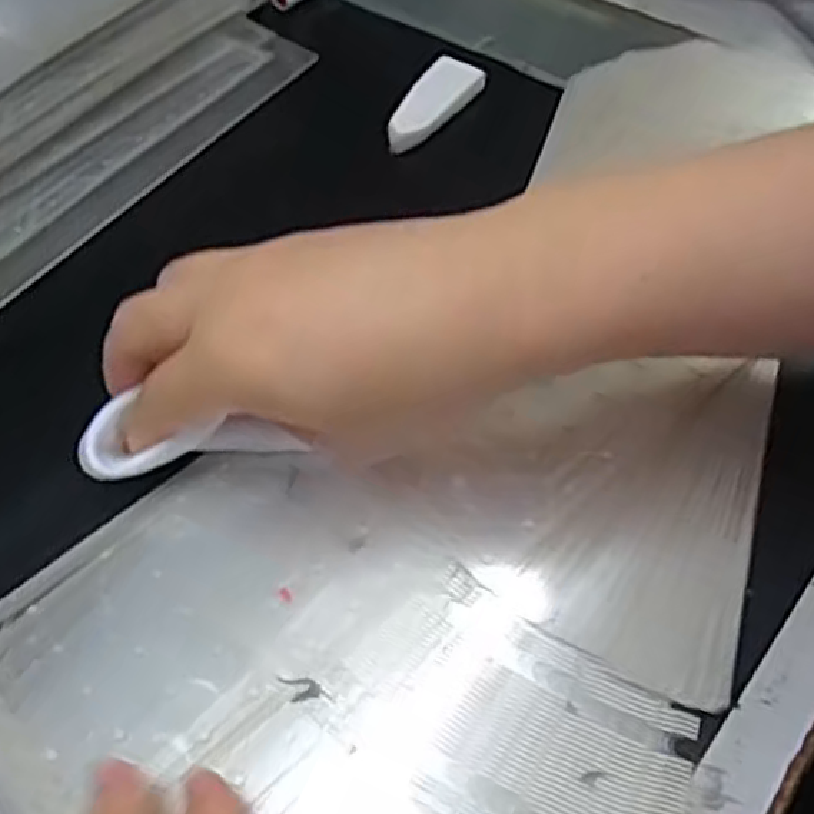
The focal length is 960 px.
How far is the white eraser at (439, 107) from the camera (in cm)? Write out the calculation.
Opposite edges: (389, 151), (481, 68)
Actual size ≈ 5.6 cm
Size in pixels = sqrt((481 - 389)^2 + (151 - 68)^2) = 124 px
Distance = focal length * actual size / size in pixels = 960 * 5.6 / 124 = 43.4 cm
